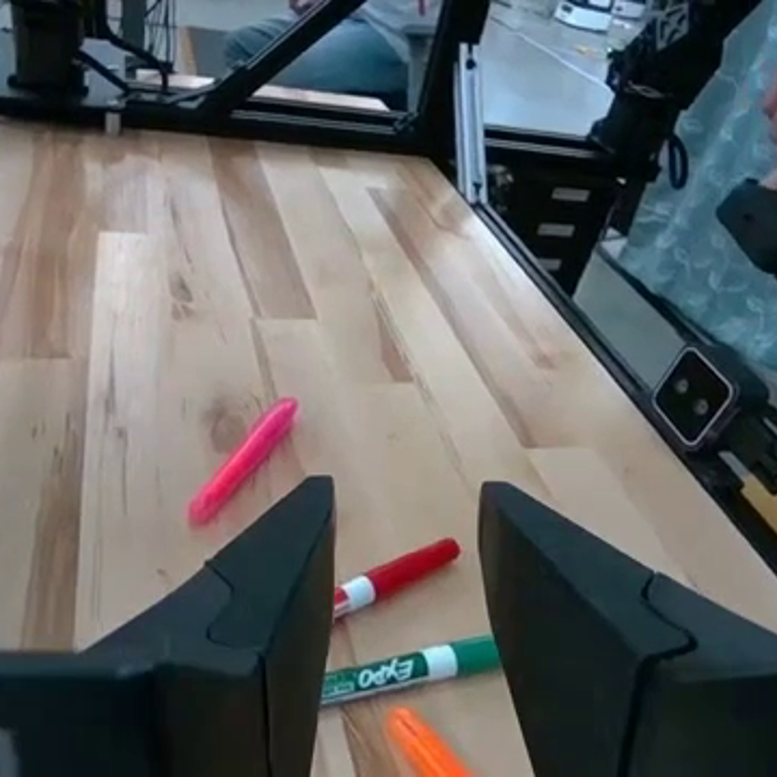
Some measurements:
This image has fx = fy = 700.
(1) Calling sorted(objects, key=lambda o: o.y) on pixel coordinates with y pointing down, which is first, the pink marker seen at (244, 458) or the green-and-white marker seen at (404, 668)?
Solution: the pink marker
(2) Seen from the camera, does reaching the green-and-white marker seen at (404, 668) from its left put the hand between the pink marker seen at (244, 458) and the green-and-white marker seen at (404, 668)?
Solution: yes
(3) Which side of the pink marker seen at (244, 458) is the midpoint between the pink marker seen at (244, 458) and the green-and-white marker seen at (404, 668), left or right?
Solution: right
